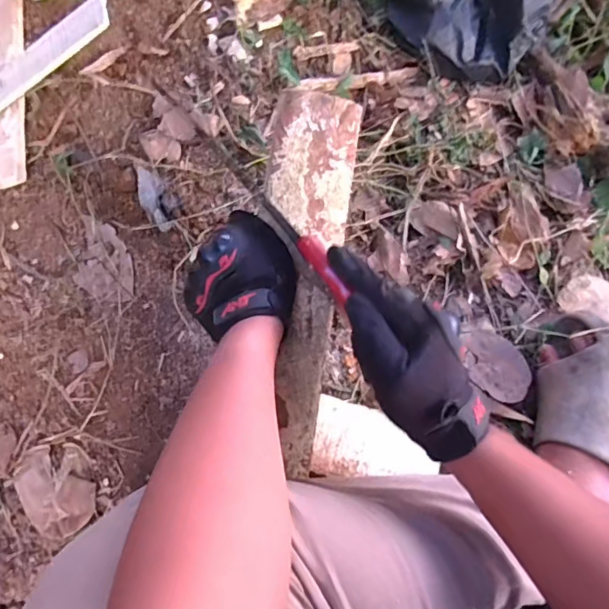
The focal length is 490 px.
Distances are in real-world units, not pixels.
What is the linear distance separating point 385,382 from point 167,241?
33.8 cm

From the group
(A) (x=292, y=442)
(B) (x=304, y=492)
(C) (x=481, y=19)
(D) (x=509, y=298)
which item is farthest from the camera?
(C) (x=481, y=19)

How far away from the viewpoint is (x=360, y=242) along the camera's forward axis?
25.53 inches

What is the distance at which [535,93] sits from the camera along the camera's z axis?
772 mm

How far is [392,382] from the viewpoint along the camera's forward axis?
14.20 inches

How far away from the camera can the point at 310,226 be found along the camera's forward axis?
49.0 centimetres

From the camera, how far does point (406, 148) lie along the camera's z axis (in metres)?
0.689

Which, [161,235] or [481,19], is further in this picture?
[481,19]

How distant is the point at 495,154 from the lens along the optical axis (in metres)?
0.737

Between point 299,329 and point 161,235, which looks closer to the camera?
point 299,329

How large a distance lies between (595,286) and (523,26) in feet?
1.266

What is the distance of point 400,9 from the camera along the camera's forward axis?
0.725 m

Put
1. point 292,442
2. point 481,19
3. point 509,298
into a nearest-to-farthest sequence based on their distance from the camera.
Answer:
point 292,442 < point 509,298 < point 481,19

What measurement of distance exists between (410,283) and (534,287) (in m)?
0.186

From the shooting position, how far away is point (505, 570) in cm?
40.9

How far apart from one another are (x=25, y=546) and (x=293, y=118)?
513 millimetres

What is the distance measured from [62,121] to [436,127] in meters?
0.500

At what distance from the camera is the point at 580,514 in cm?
34.3

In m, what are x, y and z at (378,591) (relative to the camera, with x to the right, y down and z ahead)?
(0.050, 0.192, 0.329)

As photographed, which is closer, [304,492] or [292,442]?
[304,492]

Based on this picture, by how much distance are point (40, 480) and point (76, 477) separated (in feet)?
0.118

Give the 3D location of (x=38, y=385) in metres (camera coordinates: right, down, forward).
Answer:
(-0.291, 0.088, 0.536)

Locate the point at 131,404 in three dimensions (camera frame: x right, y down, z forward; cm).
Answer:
(-18.9, 10.9, 53.6)
